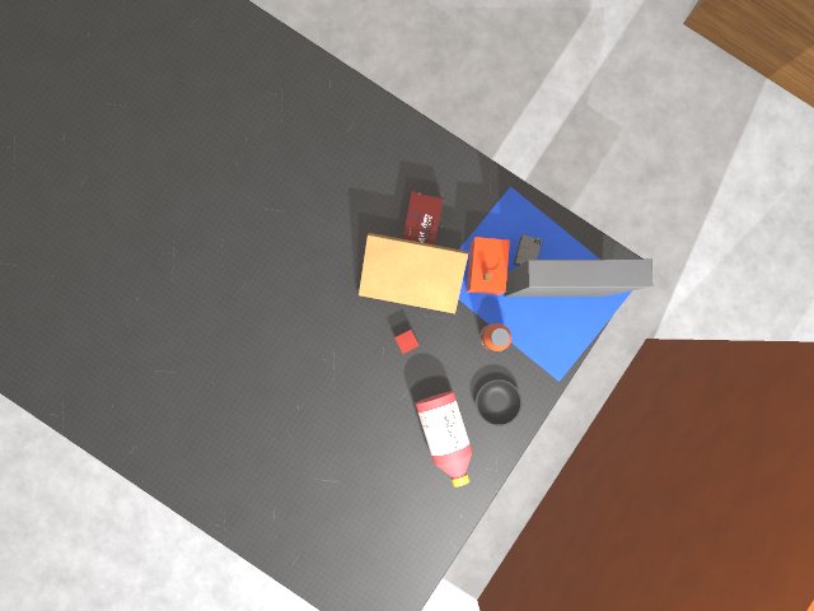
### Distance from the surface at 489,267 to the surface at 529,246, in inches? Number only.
4

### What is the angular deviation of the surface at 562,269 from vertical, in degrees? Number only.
90

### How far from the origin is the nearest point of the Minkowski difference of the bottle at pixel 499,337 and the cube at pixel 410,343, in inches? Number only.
4

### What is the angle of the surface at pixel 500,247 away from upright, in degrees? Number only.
89

